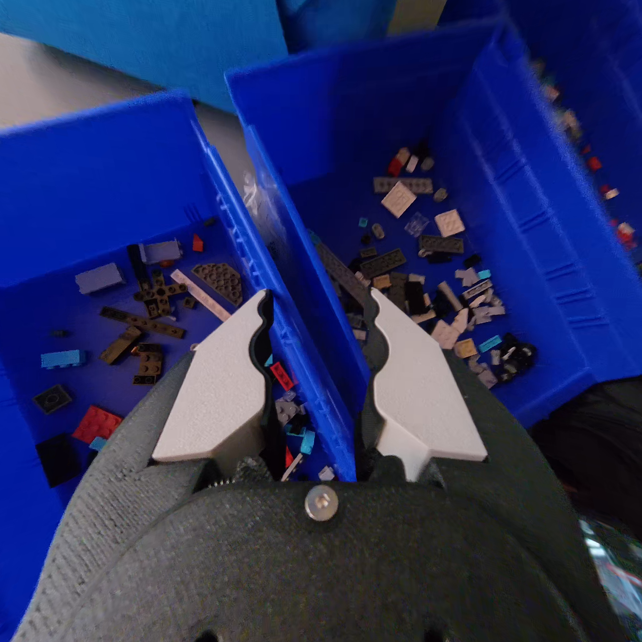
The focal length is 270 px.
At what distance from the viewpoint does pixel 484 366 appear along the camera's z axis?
0.854ft

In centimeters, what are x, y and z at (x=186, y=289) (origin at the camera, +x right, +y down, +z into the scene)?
(-10.9, -2.6, 21.8)

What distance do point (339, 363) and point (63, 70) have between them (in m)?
0.35

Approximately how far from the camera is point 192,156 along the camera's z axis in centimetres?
17.6

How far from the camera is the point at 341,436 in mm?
145

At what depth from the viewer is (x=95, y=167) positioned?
0.15 metres

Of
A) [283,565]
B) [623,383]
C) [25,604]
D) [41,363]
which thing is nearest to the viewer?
[283,565]

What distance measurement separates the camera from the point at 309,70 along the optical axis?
17.1 centimetres

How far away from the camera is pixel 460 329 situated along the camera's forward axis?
26.1 cm

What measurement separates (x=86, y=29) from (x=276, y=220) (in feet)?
0.64

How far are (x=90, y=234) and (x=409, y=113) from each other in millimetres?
280

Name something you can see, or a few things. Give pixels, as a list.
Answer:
- crumpled clear plastic bag [257, 194]

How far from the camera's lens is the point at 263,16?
0.16 metres

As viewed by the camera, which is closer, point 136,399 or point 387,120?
point 136,399

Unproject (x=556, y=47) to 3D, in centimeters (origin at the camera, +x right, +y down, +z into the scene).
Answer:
(28.4, -33.0, 32.5)

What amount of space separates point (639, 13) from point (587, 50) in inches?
1.57

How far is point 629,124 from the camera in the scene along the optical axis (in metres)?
0.30

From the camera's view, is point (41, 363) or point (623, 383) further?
point (623, 383)
